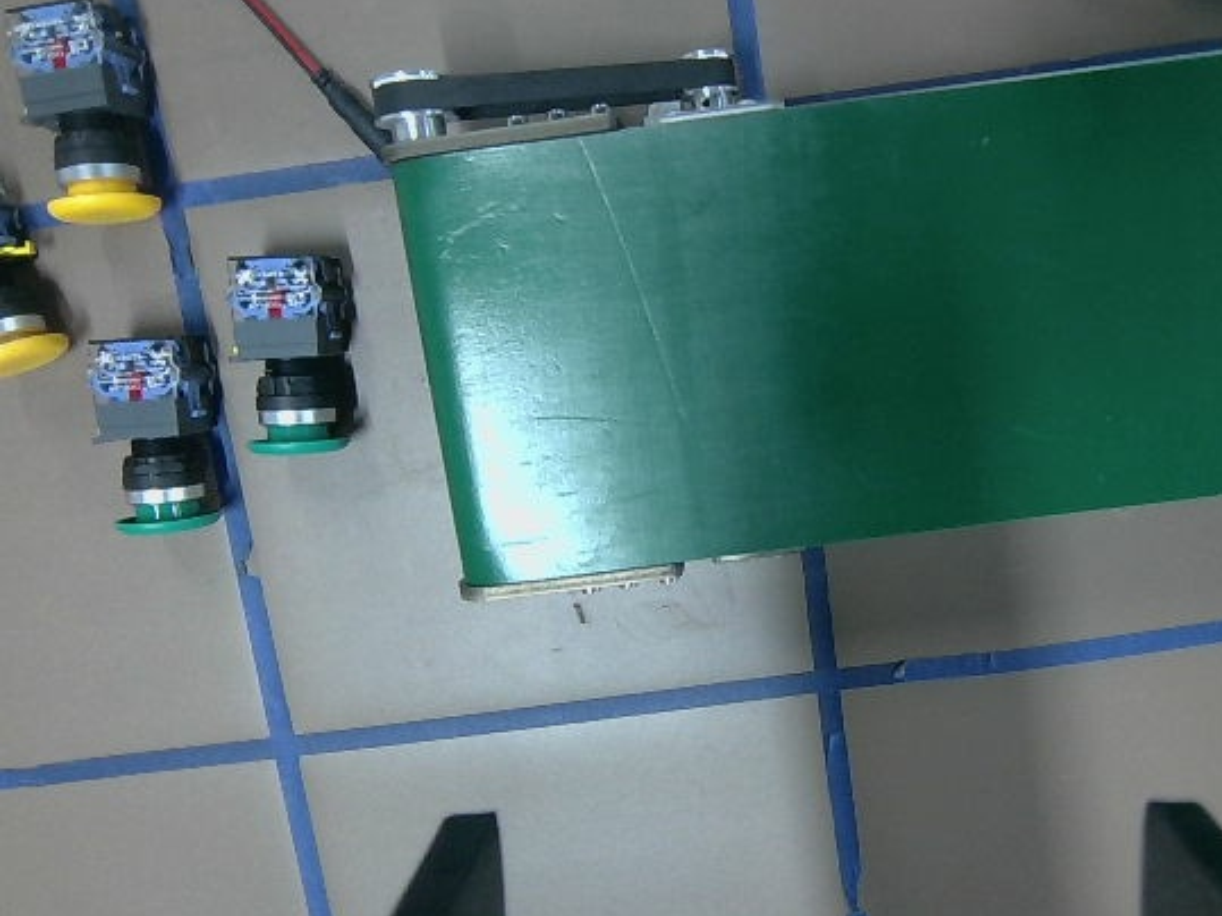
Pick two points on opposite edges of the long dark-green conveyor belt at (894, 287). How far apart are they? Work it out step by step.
True size ≈ 14.7 cm
Edges: (884, 96), (907, 530)
Size in pixels = √((907 − 884)² + (530 − 96)²) = 435 px
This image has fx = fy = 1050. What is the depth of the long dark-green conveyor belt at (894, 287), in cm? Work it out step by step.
Distance = focal length × true size ÷ size in pixels = 1050 × 14.7 ÷ 435 = 35.5 cm
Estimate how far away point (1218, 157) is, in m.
0.348
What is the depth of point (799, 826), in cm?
46.8
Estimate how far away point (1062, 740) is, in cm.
46.0
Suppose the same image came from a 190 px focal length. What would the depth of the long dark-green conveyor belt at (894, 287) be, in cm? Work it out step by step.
Distance = focal length × true size ÷ size in pixels = 190 × 14.7 ÷ 435 = 6.4 cm
